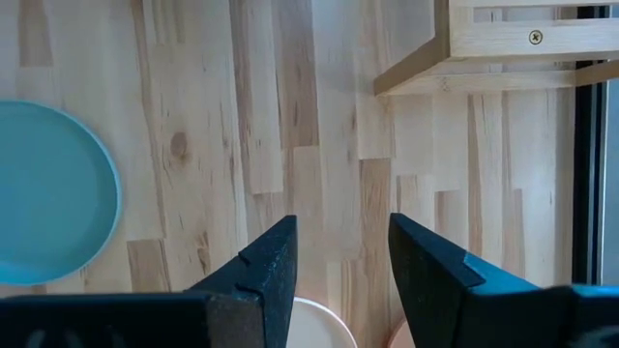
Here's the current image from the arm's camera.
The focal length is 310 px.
lateral correction for the plate at [61, 194] - left
camera-to-plate at [61, 194] distance - 0.330 metres
